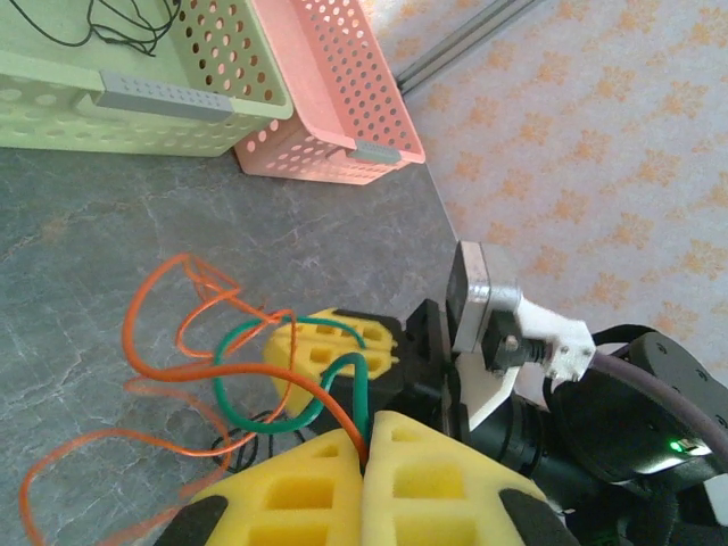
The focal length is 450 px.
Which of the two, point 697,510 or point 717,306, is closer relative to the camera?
point 697,510

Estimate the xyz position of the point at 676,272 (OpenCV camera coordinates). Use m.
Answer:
(0.446, -0.002, 0.622)

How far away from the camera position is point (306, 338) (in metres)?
0.223

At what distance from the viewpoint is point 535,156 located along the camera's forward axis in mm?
726

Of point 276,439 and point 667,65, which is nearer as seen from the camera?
point 276,439

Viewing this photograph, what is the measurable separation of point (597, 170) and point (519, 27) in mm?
273

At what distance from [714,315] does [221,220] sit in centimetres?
64.9

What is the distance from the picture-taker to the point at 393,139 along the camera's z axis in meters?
0.510

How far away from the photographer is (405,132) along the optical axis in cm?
50.1

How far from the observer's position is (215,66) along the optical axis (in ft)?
1.161

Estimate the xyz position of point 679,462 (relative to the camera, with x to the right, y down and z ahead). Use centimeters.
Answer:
(14.8, 8.7, 20.5)

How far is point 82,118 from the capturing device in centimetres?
23.9

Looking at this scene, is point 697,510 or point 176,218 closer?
point 697,510

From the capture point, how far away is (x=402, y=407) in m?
0.211

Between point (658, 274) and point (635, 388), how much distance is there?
0.543 m

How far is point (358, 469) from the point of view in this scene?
71 mm

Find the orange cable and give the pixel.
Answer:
(127,336)

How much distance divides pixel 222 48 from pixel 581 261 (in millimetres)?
592
